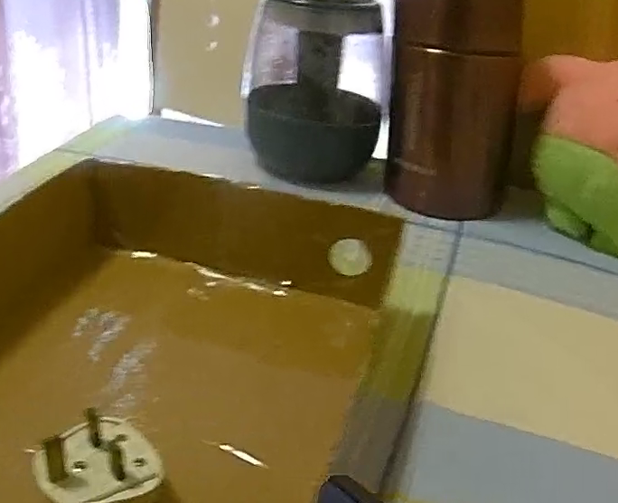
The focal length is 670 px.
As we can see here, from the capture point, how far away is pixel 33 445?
283mm

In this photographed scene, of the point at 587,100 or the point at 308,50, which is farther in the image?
the point at 308,50

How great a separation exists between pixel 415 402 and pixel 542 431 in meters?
0.071

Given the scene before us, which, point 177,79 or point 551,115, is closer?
point 551,115

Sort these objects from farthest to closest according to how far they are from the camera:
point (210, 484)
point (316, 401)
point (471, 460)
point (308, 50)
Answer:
point (308, 50)
point (316, 401)
point (471, 460)
point (210, 484)

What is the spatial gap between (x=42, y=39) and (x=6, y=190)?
130.5 cm

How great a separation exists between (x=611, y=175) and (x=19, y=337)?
1.411 ft

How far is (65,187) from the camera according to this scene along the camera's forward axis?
40.9 centimetres

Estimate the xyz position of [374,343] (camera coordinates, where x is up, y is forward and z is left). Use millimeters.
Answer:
(-49, 367, -36)

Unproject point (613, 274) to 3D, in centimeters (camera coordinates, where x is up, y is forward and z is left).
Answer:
(-1.2, 49.8, -24.4)

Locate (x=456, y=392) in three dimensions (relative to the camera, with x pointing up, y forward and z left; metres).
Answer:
(-0.074, 0.358, -0.082)

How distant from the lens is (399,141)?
56.3 centimetres

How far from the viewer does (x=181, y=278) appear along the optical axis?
1.401 ft

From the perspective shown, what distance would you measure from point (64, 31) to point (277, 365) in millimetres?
1535

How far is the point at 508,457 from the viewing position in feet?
1.033

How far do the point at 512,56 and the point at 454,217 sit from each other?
0.142m

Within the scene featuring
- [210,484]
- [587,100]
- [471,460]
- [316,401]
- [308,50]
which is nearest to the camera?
[210,484]

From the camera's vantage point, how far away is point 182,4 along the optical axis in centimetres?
133.1

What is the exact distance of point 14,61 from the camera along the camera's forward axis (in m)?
1.697

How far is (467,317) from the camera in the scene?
427 mm

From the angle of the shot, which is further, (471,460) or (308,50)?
(308,50)

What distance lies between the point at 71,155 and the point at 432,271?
356 millimetres

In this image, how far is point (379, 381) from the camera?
0.363 m
